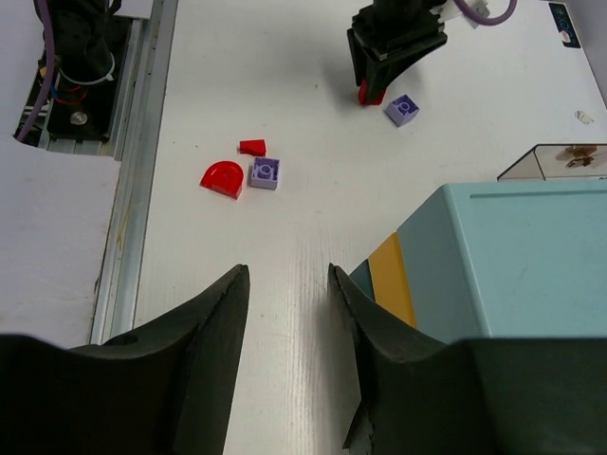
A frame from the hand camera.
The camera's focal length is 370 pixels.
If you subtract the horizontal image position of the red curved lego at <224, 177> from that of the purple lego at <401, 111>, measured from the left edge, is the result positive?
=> yes
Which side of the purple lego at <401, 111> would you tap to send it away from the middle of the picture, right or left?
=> left
